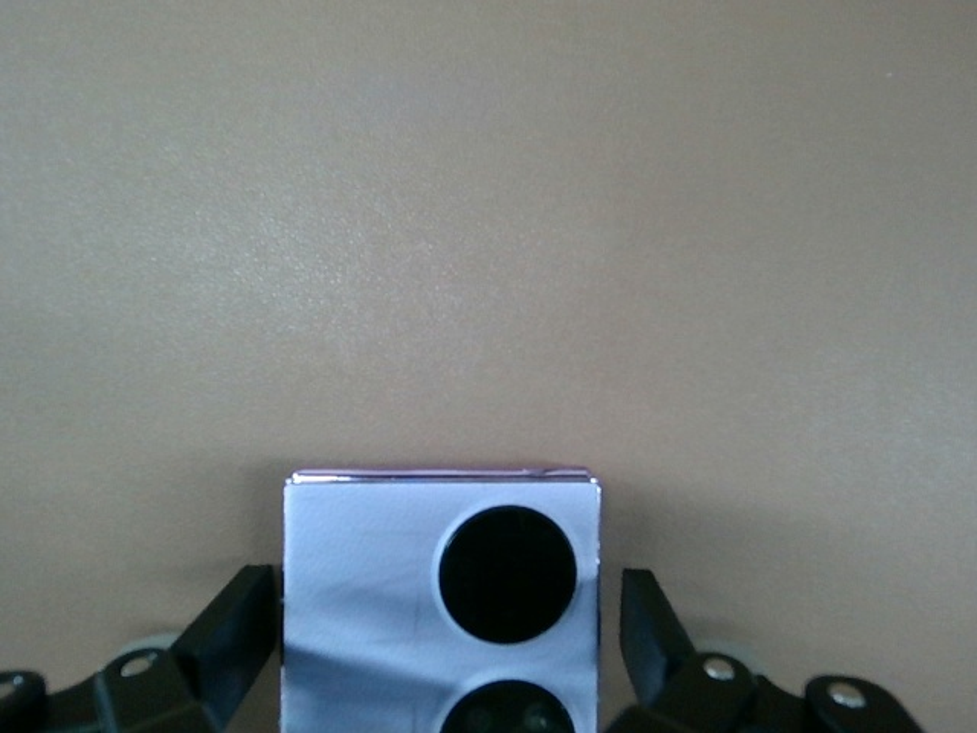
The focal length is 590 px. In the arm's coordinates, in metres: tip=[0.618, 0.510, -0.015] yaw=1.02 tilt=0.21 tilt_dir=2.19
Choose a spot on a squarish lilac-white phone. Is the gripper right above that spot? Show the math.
Squarish lilac-white phone: pixel (367, 579)
Going straight down, the gripper lands at: (453, 583)
Offset right in the picture ≈ -0.020 m
Offset up in the picture ≈ 0.009 m
Picture right, in the arm's axes = (cos(yaw), sin(yaw)) = (cos(1.02), sin(1.02)) = (0.523, 0.852)
Picture up, in the arm's axes = (-sin(yaw), cos(yaw)) = (-0.852, 0.523)
Move = offset right × picture right + offset up × picture up = -0.020 × (0.523, 0.852) + 0.009 × (-0.852, 0.523) = (-0.018, -0.012) m
Goal = tip + move = (0.618, 0.510) + (-0.018, -0.012) = (0.600, 0.498) m
Length of the move = √((-0.018)² + (-0.012)²) = 0.022 m
Lined up (within 0.02 m)? 0.022 ≥ 0.02, so no
